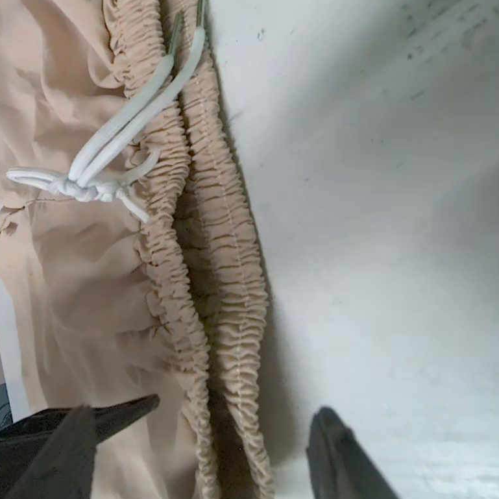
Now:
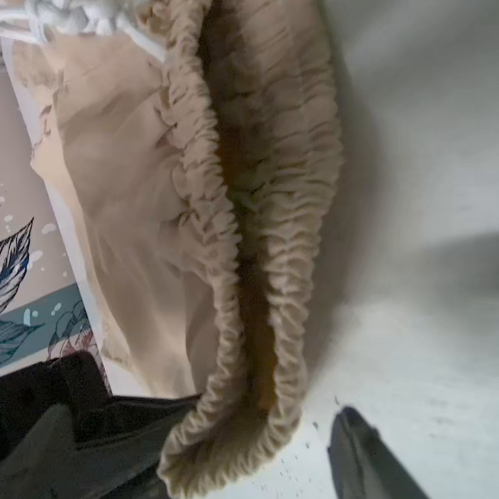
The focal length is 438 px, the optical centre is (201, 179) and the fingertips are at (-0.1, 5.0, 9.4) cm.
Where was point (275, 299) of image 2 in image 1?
[233, 399]
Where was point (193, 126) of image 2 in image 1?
[171, 272]
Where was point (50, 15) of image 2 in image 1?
[73, 191]
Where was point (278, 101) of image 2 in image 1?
[223, 260]
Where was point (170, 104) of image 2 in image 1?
[148, 249]
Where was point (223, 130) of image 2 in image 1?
[190, 275]
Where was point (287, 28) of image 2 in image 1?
[229, 215]
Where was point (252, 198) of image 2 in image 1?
[205, 324]
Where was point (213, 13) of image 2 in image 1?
[181, 196]
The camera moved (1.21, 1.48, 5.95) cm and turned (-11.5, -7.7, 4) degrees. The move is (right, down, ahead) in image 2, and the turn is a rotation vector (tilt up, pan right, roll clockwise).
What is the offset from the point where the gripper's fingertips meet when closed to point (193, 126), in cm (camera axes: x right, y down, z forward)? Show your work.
In image 1: (171, 272)
Lens distortion: small, but non-square pixels can throw off triangulation
Depth by eye ≈ 13.0 cm
Right of the camera = (x - centre x) · depth / focal length = (193 - 201) · 13.0 / 438 = -0.2 cm
Down from the camera = (y - centre y) · depth / focal length = (126 - 179) · 13.0 / 438 = -1.6 cm
From the fingertips = (right, down, depth) - fingertips = (-0.2, -1.6, 13.0) - (-0.1, 5.0, 9.4) = (-0.1, -6.6, 3.6) cm
If I closed now, would that point be between the fingertips? no
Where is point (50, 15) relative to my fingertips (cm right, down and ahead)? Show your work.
In image 1: (73, 191)
Lens distortion: small, but non-square pixels can throw off triangulation
Depth by eye ≈ 13.3 cm
Right of the camera ≈ -4.6 cm
Down from the camera ≈ -4.7 cm
From the fingertips = (right, down, depth) - fingertips = (-4.6, -4.7, 13.3) - (-0.1, 5.0, 9.4) = (-4.5, -9.7, 3.9) cm
If I closed now, would that point be between the fingertips? no
